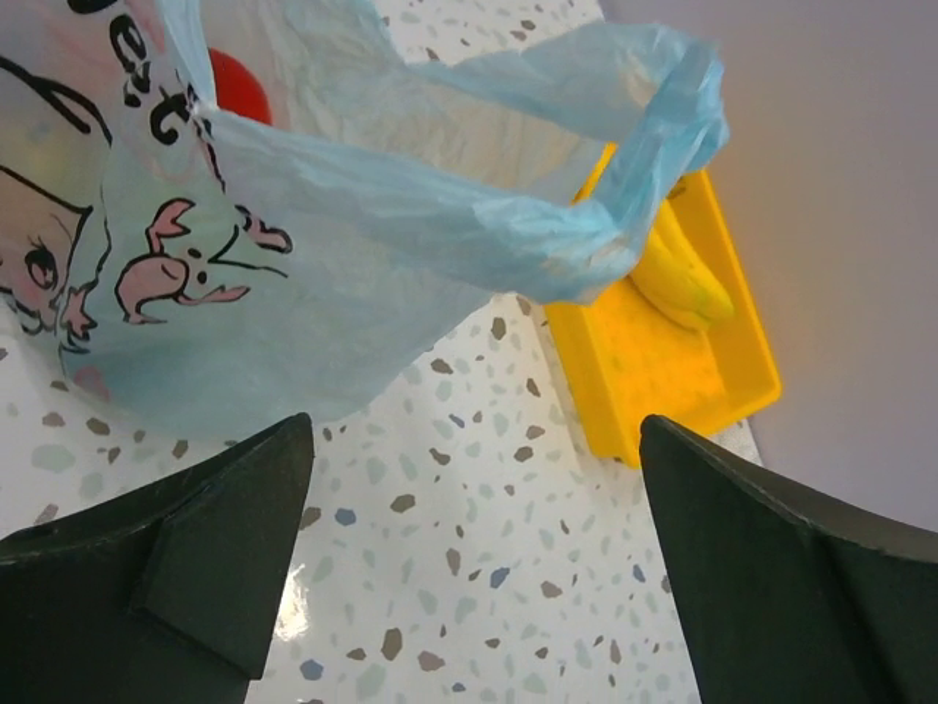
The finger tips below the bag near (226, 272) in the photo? Yes.
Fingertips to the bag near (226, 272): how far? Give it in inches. The straight-line distance between the gripper tips and the bag near (226, 272) is 6.4 in.
